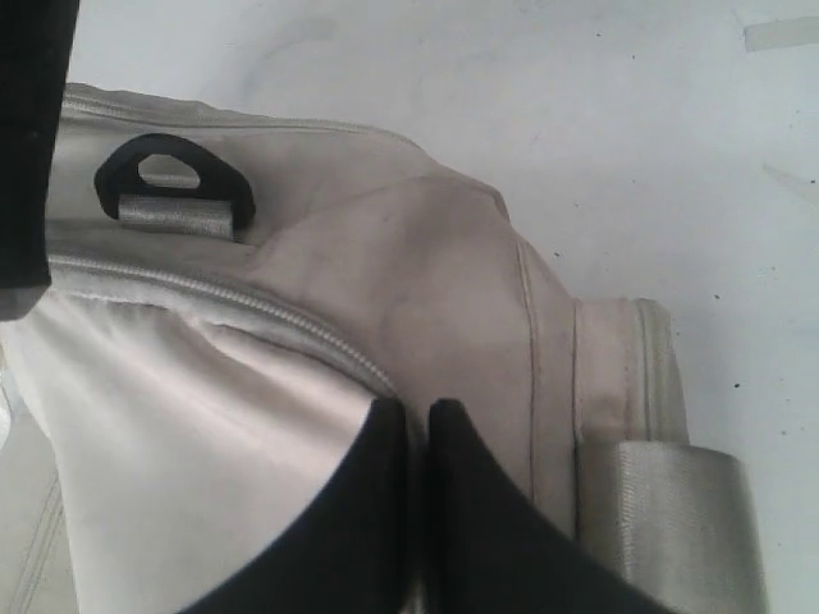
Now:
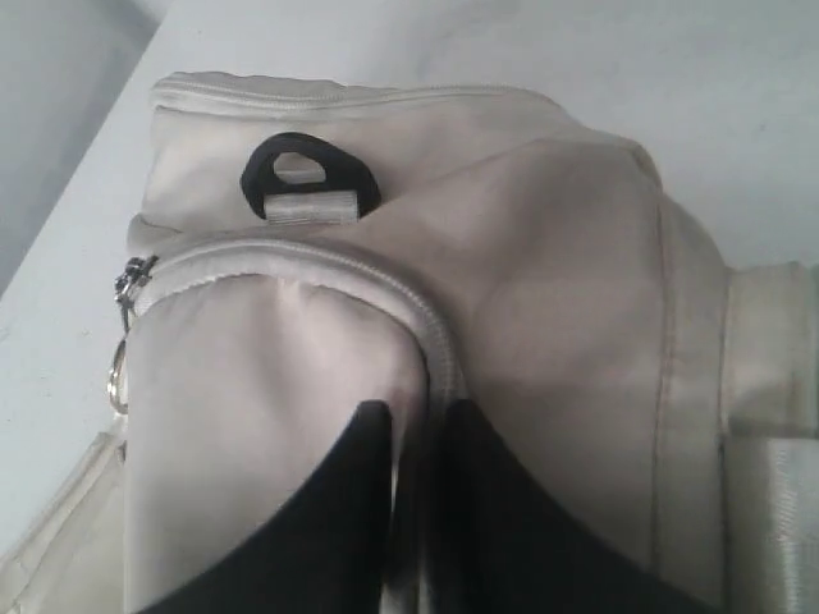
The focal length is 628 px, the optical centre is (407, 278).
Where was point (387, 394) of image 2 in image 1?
moved
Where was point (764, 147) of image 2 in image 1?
[521, 156]
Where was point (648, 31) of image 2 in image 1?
[429, 53]
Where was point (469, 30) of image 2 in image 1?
[276, 50]
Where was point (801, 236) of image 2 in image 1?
[549, 231]
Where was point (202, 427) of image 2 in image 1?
out of view
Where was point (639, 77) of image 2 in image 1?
[423, 95]
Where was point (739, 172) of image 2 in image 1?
[502, 178]
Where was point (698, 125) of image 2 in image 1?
[471, 138]
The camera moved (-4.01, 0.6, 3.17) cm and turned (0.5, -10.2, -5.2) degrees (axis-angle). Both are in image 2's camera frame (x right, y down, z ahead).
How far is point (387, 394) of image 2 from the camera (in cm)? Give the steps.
Match in image 1: it moved, so can't triangulate
Estimated depth ≈ 11.4 cm
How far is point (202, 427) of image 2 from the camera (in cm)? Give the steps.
Match in image 1: out of view, so can't triangulate
Estimated depth ≈ 13.2 cm
